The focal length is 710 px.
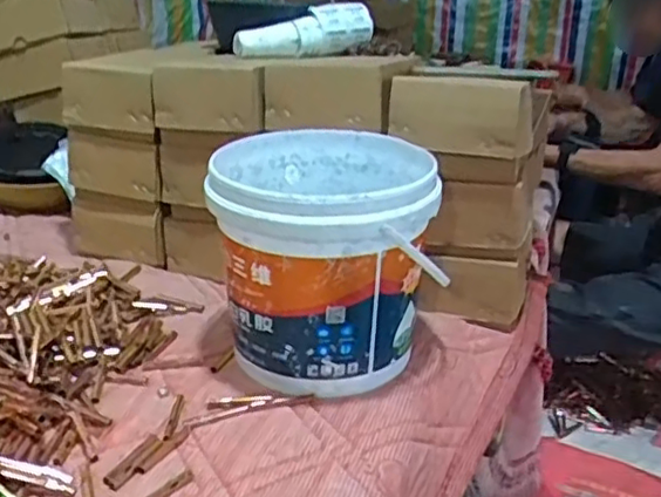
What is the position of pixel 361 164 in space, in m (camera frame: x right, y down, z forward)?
(0.032, -0.086, 0.729)

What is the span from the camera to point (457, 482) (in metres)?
0.656

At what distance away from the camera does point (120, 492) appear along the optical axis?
0.521 meters

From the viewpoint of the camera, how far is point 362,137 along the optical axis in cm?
72.2

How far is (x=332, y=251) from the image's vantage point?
1.892ft

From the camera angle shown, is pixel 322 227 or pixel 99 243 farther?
pixel 99 243

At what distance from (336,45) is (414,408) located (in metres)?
0.468

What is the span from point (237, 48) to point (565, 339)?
2.711 ft

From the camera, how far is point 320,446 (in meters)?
0.576

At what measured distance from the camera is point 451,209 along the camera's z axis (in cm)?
73.8

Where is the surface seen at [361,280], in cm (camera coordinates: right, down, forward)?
(2.6, 2.7, 59.0)

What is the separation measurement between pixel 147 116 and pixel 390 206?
367mm

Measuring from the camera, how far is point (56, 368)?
0.646 meters

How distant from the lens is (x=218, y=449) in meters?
0.572

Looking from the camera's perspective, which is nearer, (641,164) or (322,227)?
(322,227)

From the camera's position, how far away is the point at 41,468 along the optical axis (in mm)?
527

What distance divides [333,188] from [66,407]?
33.4cm

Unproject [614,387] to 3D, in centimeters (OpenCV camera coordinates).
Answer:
(61.3, 30.0, 152.8)

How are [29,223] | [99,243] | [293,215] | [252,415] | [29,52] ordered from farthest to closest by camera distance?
[29,52] → [29,223] → [99,243] → [252,415] → [293,215]

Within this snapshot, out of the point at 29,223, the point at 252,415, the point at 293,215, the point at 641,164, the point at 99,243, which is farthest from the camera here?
the point at 641,164

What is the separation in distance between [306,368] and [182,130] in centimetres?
31.9

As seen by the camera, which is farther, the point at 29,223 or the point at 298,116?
the point at 29,223

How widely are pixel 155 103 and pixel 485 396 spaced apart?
0.481 meters
